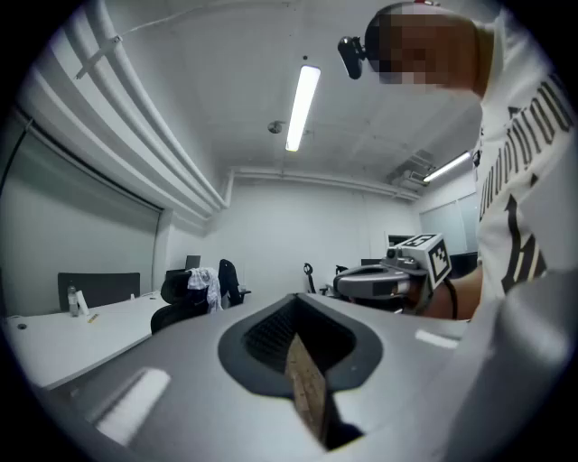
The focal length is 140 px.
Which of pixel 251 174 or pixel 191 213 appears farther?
pixel 251 174

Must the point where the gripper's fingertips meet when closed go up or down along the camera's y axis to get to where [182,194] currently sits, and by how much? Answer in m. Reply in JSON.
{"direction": "up", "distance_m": 0.519}

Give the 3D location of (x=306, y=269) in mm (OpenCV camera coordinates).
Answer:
(287, 699, 2308)

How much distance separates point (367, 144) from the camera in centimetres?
231.8

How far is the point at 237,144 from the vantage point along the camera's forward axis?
7.413 ft

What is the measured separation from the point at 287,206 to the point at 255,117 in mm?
1718

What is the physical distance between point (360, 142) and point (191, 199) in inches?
124.60

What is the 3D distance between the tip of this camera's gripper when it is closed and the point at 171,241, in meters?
2.046

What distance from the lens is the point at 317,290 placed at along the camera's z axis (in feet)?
8.138

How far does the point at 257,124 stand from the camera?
188.8 cm

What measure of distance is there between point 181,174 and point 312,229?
233.3 cm

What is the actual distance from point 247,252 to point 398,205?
4.201m

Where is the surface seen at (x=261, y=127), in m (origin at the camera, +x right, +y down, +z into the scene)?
(-0.480, -1.711, 1.951)

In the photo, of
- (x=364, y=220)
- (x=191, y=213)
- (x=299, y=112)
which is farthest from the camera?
(x=364, y=220)

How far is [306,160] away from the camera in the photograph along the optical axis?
2856 mm

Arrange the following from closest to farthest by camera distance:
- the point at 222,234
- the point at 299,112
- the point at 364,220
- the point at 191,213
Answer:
1. the point at 299,112
2. the point at 191,213
3. the point at 222,234
4. the point at 364,220

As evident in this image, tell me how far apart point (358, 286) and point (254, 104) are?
95.70 inches

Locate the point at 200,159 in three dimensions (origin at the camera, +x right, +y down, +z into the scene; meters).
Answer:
(-1.451, -1.145, 1.845)

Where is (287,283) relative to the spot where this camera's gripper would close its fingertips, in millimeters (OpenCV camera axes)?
(-54, 969, 2336)

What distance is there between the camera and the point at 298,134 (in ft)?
5.310

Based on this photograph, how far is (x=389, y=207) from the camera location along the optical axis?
3232 mm

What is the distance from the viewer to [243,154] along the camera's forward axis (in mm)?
2519

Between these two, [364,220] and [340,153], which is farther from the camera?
[364,220]

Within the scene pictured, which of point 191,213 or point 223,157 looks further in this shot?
point 223,157

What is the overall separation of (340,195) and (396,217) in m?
1.844

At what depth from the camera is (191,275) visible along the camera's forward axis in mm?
526

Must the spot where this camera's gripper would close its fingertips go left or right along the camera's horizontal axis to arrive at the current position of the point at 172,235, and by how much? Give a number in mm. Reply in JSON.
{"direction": "left", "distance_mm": 1551}
